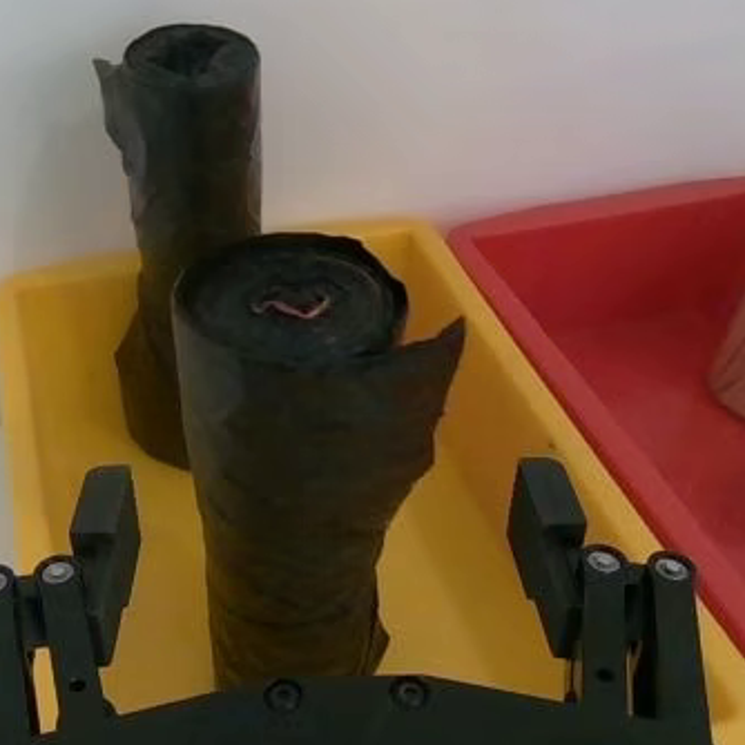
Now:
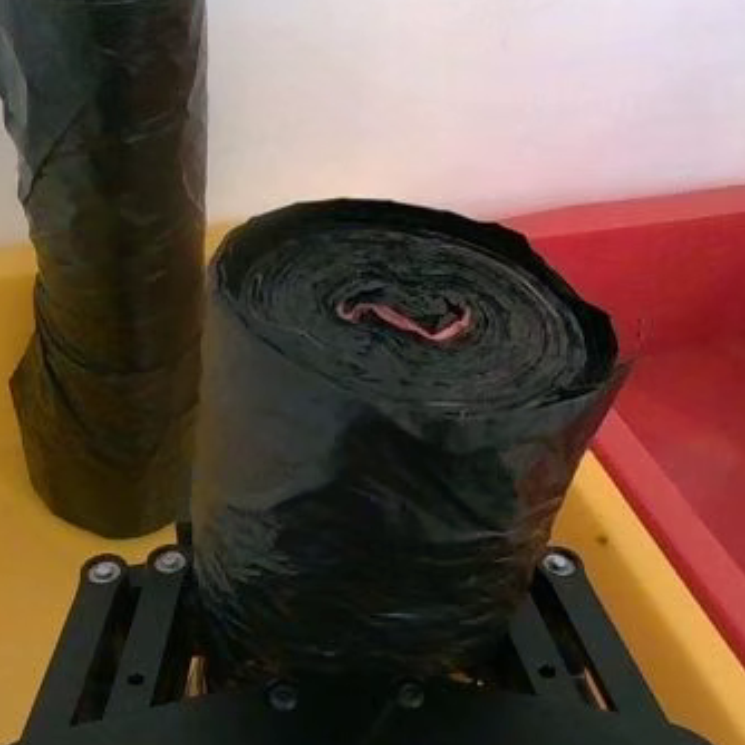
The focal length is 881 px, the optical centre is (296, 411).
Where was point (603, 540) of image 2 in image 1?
[546, 442]
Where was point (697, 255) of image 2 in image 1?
[646, 240]
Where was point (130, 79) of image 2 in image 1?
[212, 138]
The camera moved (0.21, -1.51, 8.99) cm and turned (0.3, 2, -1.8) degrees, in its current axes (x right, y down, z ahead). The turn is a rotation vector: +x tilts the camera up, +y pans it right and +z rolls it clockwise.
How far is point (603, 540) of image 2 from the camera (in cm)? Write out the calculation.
Same point in image 1: (546, 442)
Lens distortion: small
Without the rotation = (546, 442) rotated by (-0.3, -2, 1.8) degrees = (512, 454)
Parallax in x = 512 - 603 = -91 px
Pixels from centre = 512 - 296 = 216 px
Depth = (focal length · move right - pixels from centre · move ahead) / parallax = (881 · 0.21 - 216 · 8.99) / (-91) = (185.01 - 1941.84) / (-91) = -1756.83 / (-91) = 19.3 cm
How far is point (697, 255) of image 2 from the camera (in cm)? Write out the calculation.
Same point in image 1: (646, 240)
Lens distortion: small
Without the rotation = (646, 240) rotated by (-0.3, -2, 1.8) degrees = (616, 257)
Parallax in x = 616 - 697 = -81 px
Pixels from centre = 616 - 296 = 320 px
Depth = (focal length · move right - pixels from centre · move ahead) / parallax = (881 · 0.21 - 320 · 8.99) / (-81) = (185.01 - 2876.8) / (-81) = -2691.79 / (-81) = 33.2 cm
